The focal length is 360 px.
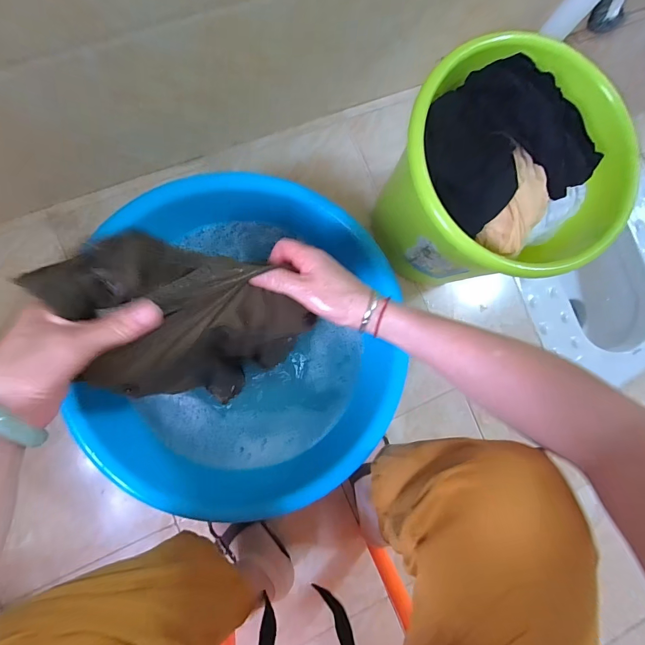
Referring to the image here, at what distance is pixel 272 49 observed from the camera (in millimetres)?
539

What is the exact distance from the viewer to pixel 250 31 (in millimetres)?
494

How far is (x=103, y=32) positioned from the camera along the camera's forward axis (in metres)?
0.41

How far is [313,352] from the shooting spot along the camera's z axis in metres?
0.64

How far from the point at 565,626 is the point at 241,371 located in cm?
49.4

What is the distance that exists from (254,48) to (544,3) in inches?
21.99

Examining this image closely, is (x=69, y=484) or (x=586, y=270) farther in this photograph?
(x=586, y=270)

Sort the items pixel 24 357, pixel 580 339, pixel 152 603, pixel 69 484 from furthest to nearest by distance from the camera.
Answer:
1. pixel 580 339
2. pixel 69 484
3. pixel 152 603
4. pixel 24 357

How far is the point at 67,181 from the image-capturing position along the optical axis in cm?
62.1

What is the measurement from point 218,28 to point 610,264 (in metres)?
0.98

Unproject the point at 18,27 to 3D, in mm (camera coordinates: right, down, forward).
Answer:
(-298, -289, 358)

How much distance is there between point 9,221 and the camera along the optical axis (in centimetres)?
65.0

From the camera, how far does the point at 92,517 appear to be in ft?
2.11

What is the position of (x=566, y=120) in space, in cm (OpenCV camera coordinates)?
(31.8, -26.3, 47.4)

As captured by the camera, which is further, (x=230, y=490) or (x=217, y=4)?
(x=230, y=490)

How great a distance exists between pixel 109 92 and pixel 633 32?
1.05 metres

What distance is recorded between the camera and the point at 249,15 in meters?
0.46

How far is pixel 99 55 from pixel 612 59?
105.4 centimetres

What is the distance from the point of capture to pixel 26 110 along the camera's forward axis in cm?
45.7

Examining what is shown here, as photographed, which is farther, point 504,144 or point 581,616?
point 504,144

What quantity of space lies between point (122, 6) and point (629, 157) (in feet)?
2.10

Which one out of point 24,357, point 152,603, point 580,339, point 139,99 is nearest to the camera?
point 24,357

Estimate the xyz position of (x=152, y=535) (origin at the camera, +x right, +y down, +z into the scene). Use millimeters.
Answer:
(-302, 378, 647)
